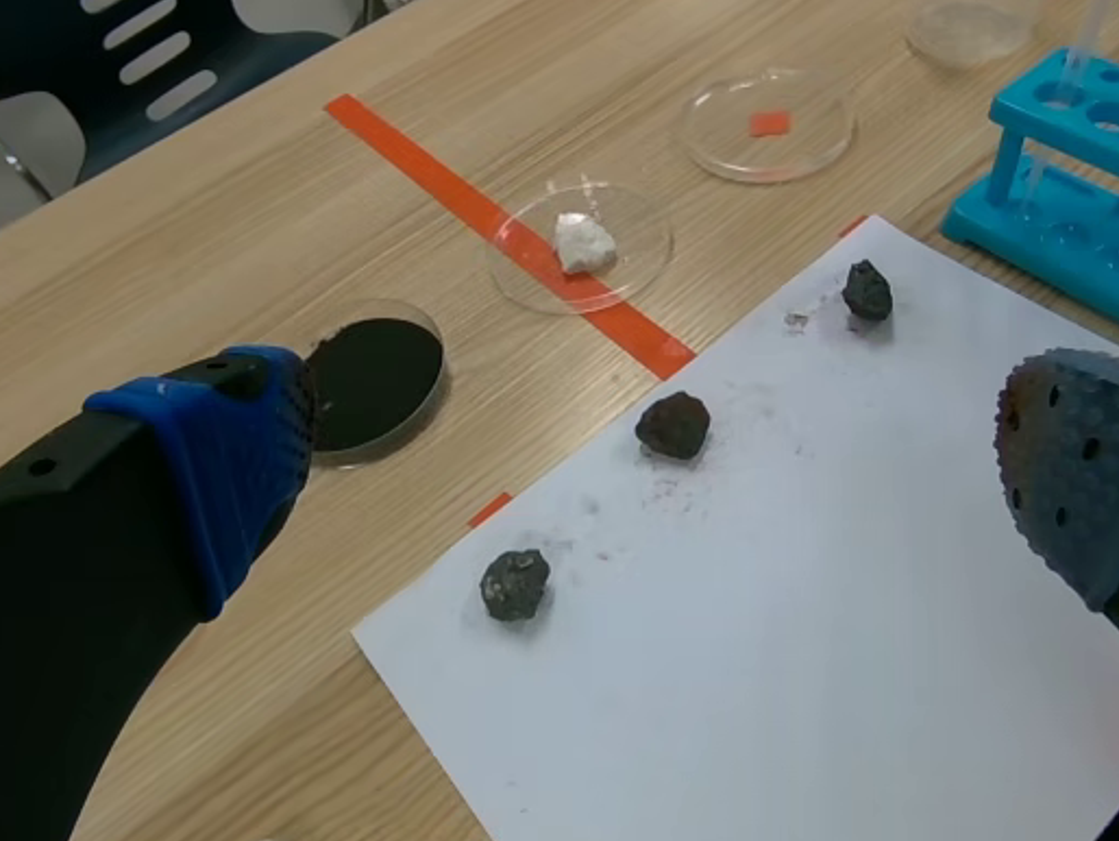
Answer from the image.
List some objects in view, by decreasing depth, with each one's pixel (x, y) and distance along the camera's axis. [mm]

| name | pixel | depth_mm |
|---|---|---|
| clear petri dish | [767, 125] | 460 |
| clear petri dish | [521, 262] | 427 |
| white rock | [582, 245] | 408 |
| clear petri dish | [382, 378] | 389 |
| dark rock | [867, 293] | 357 |
| dark rock | [675, 425] | 334 |
| dark rock | [512, 587] | 300 |

